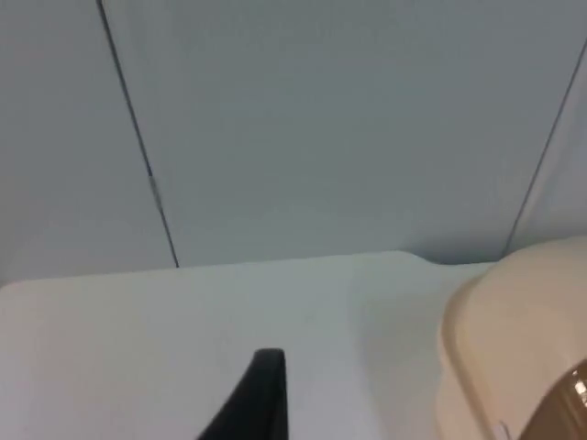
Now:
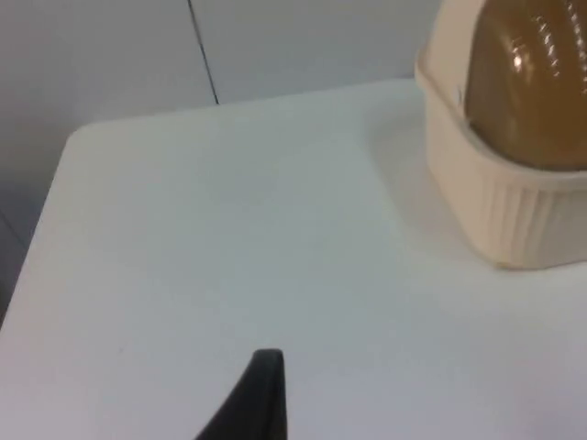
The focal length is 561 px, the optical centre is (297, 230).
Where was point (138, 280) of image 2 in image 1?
out of view
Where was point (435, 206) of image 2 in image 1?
out of view
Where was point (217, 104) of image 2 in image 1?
[177, 267]
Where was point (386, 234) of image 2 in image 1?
out of view
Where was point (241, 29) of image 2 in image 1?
[213, 204]
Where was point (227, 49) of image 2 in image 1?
[193, 222]
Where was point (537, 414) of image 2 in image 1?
out of view
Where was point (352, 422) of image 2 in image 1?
out of view
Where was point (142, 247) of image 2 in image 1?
out of view
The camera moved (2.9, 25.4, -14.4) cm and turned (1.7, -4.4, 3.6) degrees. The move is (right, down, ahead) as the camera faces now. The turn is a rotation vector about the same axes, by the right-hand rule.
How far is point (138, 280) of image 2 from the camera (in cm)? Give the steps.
Match in image 1: out of view, so can't triangulate
Estimated depth: about 57.6 cm
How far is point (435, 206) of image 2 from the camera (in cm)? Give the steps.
Match in image 1: out of view, so can't triangulate
Estimated depth: about 60.6 cm
